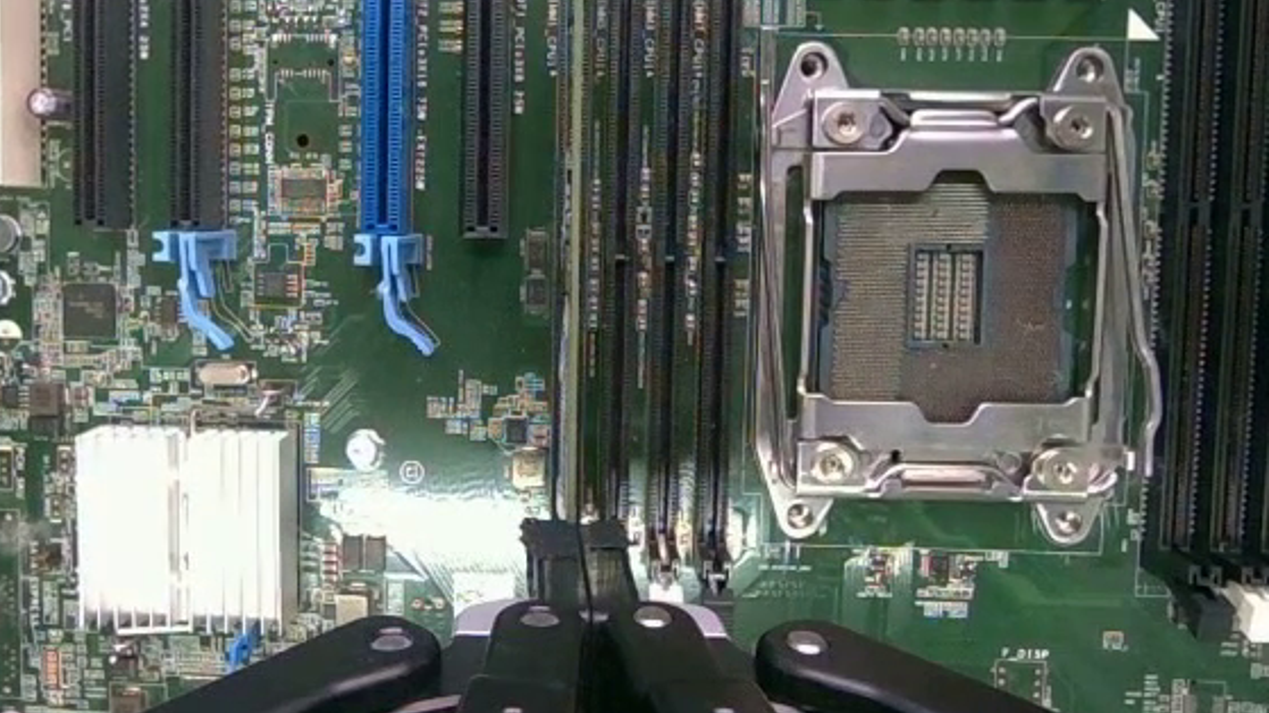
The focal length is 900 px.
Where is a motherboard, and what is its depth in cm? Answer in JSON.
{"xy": [711, 135], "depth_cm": 18.5}
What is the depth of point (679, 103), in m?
0.185
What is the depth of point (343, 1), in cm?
18.9
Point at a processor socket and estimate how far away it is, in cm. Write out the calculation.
Position in the image: (954, 334)
Endpoints: (954, 498), (964, 94)
Apparent size = √((964 − 954)² + (498 − 94)²) = 404 px
True size ≈ 8.3 cm
Depth = focal length × true size ÷ apparent size = 900 × 8.3 ÷ 404 = 18.5 cm
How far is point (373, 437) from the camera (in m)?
0.193
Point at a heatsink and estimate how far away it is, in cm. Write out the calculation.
Position in the image: (187, 516)
Endpoints: (78, 530), (296, 530)
Apparent size = 296 − 78 = 218 px
True size ≈ 4.5 cm
Depth = focal length × true size ÷ apparent size = 900 × 4.5 ÷ 218 = 18.6 cm
